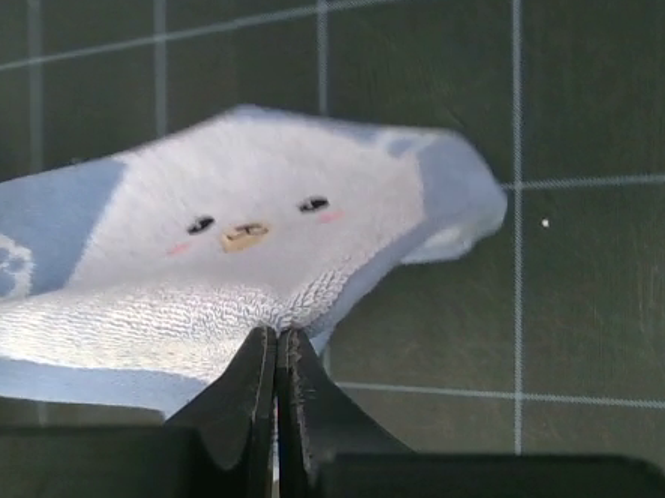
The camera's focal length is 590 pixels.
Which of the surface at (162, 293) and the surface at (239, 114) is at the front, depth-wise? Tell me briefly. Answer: The surface at (162, 293) is closer to the camera.
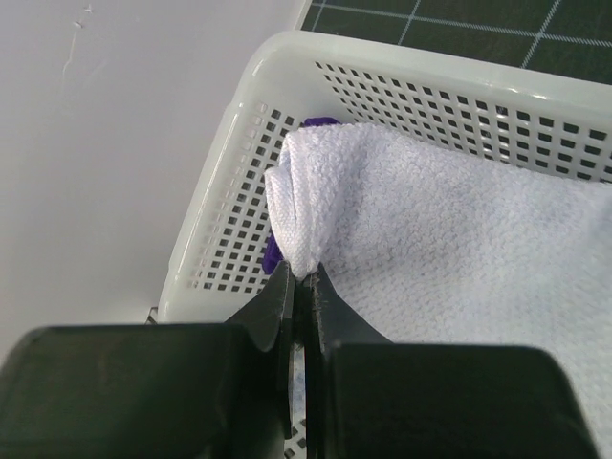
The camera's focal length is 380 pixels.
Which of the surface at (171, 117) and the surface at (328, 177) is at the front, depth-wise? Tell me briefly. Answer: The surface at (328, 177) is closer to the camera.
